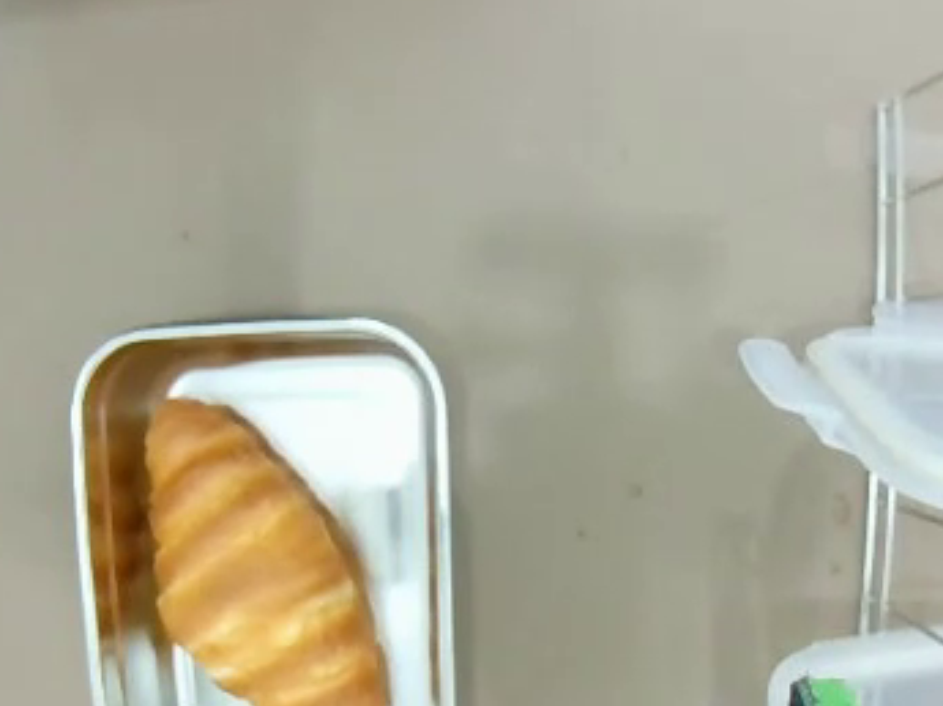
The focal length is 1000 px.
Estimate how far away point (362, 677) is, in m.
0.351
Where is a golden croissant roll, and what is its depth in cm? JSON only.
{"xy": [261, 595], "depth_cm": 33.0}
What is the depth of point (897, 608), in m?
0.359
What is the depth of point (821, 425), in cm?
23.4
